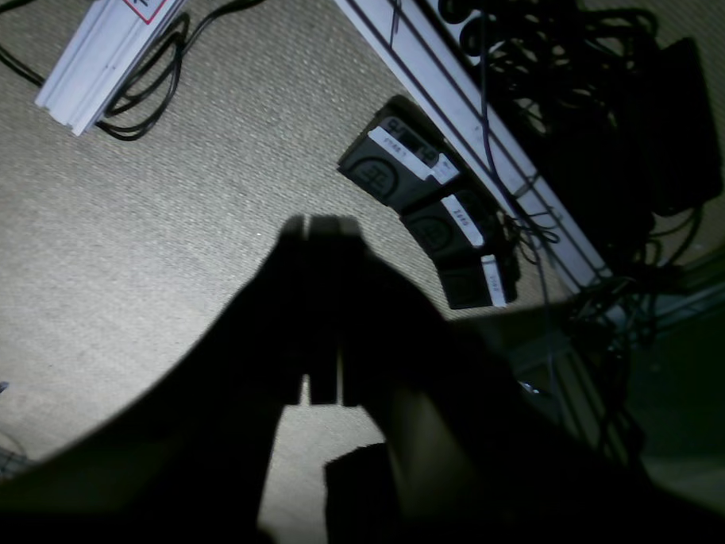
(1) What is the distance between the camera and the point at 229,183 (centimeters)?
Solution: approx. 68.8 centimeters
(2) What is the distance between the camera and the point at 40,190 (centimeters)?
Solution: approx. 70.2 centimeters
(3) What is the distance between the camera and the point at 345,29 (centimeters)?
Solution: approx. 54.9 centimeters
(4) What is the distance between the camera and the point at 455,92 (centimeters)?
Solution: approx. 52.1 centimeters
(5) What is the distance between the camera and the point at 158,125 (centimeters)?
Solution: approx. 63.0 centimeters
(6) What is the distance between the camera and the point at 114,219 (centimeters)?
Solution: approx. 73.6 centimeters
